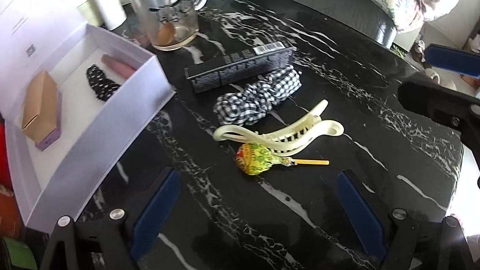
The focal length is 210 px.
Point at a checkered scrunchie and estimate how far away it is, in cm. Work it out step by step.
Position in the image: (257, 98)
Edges: (251, 83), (266, 114)
Size in the image = sqrt((266 - 251)**2 + (114 - 83)**2) = 34 px
Actual size ~ 3.1 cm
Depth = focal length * actual size / size in the image = 210 * 3.1 / 34 = 19.1 cm
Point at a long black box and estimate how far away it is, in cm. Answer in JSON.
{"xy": [240, 66], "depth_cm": 21.4}
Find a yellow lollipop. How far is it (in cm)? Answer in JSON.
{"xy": [257, 162], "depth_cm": 15.6}
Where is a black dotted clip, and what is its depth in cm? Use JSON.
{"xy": [101, 85], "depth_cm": 20.1}
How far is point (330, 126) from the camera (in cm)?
17.5
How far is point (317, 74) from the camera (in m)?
0.234
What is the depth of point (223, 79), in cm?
21.8
